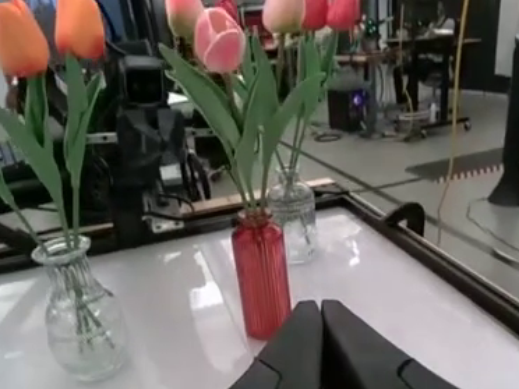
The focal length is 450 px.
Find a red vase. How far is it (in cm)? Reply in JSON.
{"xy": [260, 276], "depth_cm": 44.3}
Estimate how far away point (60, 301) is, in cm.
41.6
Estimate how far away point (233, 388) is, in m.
0.065
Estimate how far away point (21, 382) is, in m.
0.450
